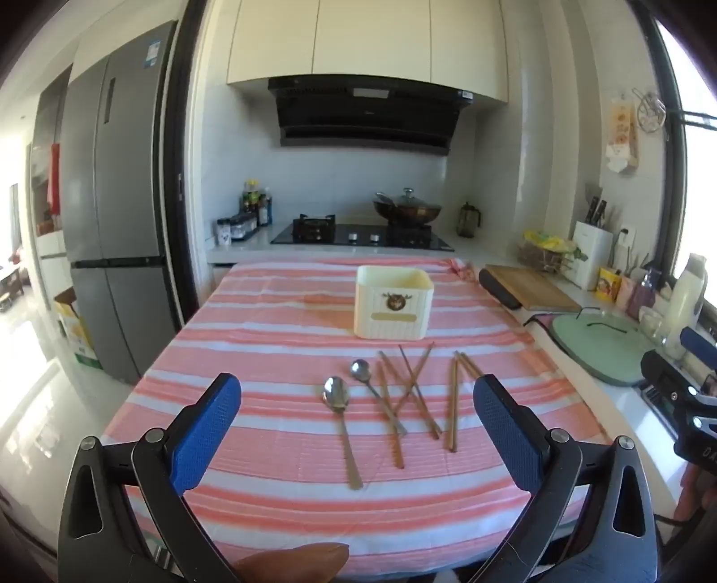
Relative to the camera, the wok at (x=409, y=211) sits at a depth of 1102 millimetres.
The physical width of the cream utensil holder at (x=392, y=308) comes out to 156 millimetres.
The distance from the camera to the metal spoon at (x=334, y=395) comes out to 418 millimetres.
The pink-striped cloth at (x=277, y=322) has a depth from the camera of 634 millimetres.
